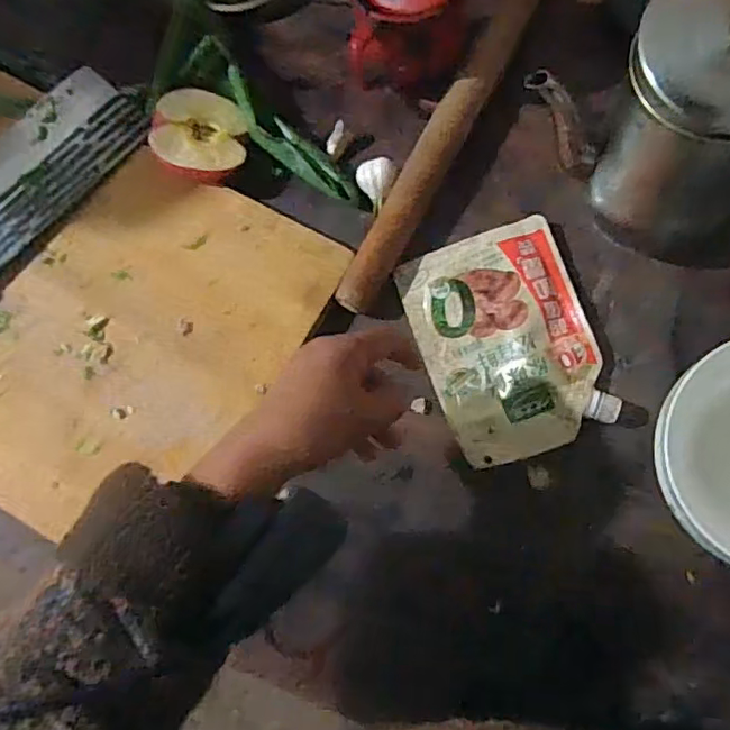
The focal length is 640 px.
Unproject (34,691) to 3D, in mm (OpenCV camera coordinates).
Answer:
(-129, 129, 257)

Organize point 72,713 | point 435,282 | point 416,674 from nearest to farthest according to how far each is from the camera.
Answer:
point 72,713 → point 416,674 → point 435,282

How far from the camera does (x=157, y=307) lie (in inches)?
20.32

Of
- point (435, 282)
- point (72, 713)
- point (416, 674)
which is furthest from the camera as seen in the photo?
point (435, 282)

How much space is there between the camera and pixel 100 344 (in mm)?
516

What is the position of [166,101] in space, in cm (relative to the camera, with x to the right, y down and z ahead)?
(-15.3, -20.6, 53.4)

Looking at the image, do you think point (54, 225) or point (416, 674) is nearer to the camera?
point (416, 674)

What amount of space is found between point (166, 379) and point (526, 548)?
29.8 cm

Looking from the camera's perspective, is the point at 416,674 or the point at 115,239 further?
the point at 115,239

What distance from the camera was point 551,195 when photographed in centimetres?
52.5

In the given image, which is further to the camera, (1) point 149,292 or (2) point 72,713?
(1) point 149,292

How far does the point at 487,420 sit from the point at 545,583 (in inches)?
4.87

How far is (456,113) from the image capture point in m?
0.51

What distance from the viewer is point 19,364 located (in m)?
0.52

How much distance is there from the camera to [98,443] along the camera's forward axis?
19.43 inches

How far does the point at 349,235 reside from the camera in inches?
20.45

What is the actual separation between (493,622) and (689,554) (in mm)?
148

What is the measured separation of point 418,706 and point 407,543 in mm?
110

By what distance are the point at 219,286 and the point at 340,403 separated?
0.712ft

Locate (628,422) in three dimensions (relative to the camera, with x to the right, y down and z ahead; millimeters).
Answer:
(192, 42, 445)

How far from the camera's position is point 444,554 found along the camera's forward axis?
455 millimetres

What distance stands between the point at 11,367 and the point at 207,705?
29.5 centimetres

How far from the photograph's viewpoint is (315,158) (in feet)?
1.74
